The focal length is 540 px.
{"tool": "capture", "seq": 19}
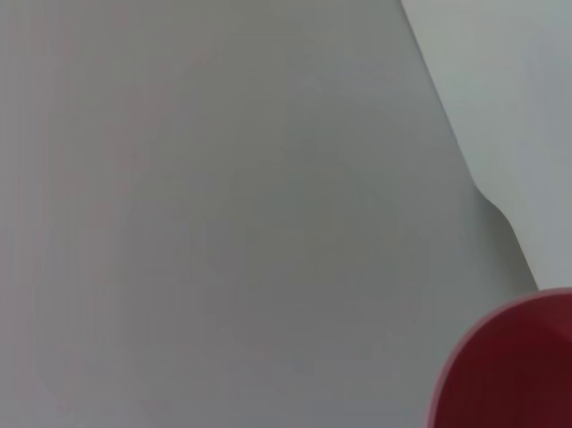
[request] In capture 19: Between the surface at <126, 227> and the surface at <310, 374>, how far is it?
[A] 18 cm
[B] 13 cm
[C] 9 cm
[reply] A
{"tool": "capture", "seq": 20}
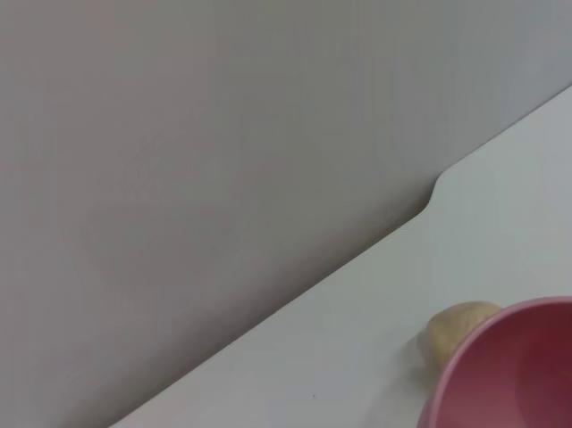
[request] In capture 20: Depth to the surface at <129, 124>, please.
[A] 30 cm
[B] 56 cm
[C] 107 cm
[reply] A
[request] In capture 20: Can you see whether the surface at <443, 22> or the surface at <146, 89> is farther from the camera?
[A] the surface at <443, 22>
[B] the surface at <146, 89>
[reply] A
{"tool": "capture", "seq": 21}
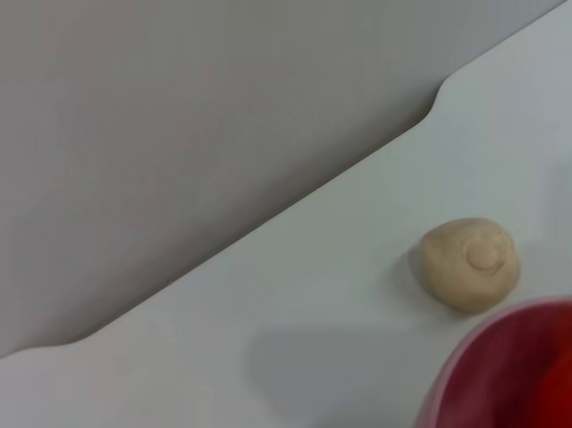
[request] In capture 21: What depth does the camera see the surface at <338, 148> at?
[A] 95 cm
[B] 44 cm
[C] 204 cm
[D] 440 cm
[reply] B
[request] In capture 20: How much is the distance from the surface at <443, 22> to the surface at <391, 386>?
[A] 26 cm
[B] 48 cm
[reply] A
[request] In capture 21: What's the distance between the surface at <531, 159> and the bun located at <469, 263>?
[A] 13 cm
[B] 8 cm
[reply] A
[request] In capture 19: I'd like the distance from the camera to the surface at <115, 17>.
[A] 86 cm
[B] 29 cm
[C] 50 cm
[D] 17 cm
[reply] C
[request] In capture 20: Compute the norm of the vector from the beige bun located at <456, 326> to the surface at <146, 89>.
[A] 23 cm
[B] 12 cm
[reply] A
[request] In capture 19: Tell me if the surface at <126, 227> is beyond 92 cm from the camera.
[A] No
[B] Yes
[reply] A
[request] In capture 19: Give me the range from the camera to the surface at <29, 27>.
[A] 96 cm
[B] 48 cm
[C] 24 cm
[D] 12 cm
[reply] B
